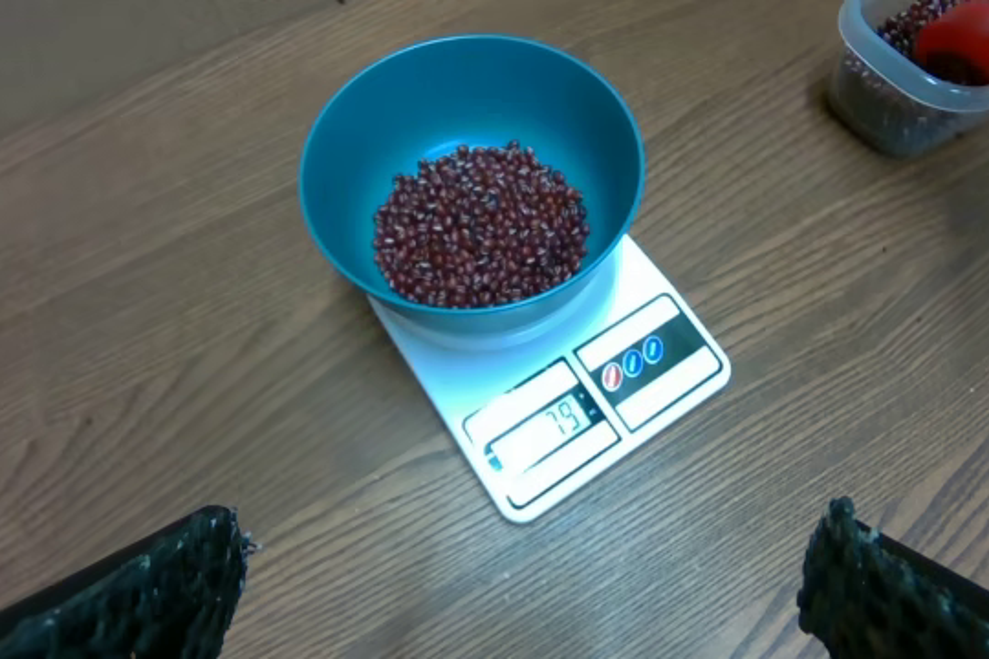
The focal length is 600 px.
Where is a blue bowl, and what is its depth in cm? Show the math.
Position in the image: (480, 90)
Opposite edges: (346, 84), (596, 266)
Apparent size = √((596 - 346)² + (266 - 84)²) = 309 px
Real size ≈ 16.3 cm
Depth = focal length · real size / apparent size = 600 · 16.3 / 309 = 31.7 cm
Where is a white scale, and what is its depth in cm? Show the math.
Position in the image: (557, 394)
Opposite edges: (442, 415), (661, 275)
Apparent size = √((661 - 442)² + (415 - 275)²) = 260 px
Real size ≈ 15.1 cm
Depth = focal length · real size / apparent size = 600 · 15.1 / 260 = 34.8 cm
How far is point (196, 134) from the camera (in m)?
0.435
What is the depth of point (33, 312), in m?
0.375
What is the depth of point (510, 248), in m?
0.330
